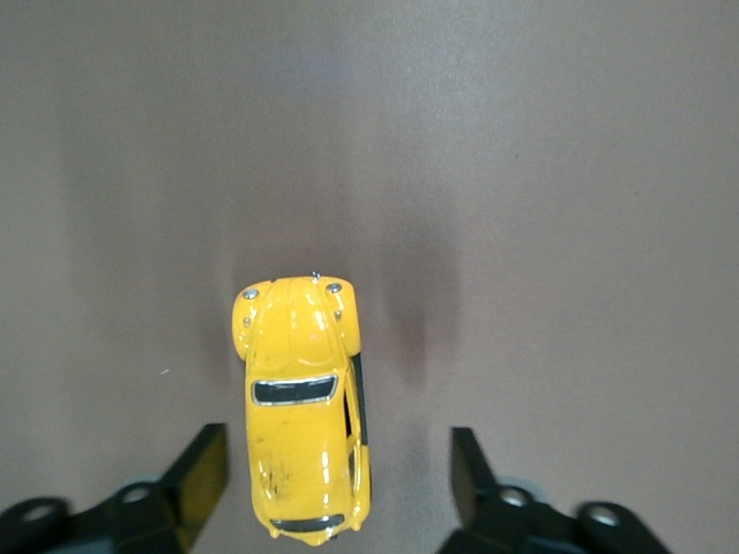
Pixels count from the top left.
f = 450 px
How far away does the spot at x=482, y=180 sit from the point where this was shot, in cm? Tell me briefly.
About 18.1 centimetres from the camera.
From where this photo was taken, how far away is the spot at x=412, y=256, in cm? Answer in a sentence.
It's 18.2 centimetres away.
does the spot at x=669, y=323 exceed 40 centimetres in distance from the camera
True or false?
False
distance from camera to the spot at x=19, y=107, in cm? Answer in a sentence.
I'd say 17.6 centimetres.
